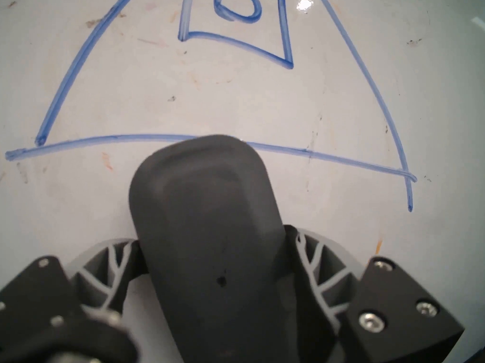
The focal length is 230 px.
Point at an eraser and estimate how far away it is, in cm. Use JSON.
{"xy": [205, 223], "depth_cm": 9.1}
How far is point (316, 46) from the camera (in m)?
0.126
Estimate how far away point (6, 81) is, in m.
0.101
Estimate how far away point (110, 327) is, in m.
0.047
